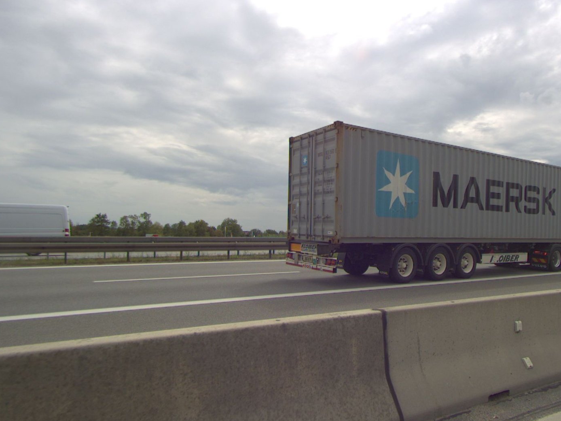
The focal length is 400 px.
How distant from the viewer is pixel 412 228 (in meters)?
11.0

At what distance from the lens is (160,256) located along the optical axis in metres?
17.2

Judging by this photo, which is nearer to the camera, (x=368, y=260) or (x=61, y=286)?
(x=61, y=286)

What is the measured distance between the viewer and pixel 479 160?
40.8 ft

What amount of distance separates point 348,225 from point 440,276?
3907 mm

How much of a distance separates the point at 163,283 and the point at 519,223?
1205 cm

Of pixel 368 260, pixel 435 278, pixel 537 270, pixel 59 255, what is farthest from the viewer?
pixel 59 255

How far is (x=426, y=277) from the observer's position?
451 inches

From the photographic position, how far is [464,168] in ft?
39.9

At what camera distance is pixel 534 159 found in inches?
549

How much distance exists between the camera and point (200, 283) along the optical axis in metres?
9.75

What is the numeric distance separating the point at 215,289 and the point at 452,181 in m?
7.74

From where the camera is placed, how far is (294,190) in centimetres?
916

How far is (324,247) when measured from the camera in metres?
10.3

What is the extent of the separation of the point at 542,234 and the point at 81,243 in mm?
16819

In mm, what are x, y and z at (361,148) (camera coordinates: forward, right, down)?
(10112, 2091, -1527)

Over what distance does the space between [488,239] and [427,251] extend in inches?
160

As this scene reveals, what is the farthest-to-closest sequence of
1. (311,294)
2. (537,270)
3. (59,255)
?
(59,255) > (537,270) > (311,294)

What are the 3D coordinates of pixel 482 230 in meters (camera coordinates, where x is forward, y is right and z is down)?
(12.50, 6.63, 0.61)

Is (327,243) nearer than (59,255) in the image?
Yes

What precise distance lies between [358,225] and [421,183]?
2.53m

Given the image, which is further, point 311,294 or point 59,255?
point 59,255

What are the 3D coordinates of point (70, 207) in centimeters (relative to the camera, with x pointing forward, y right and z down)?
(2247, -1113, -15)
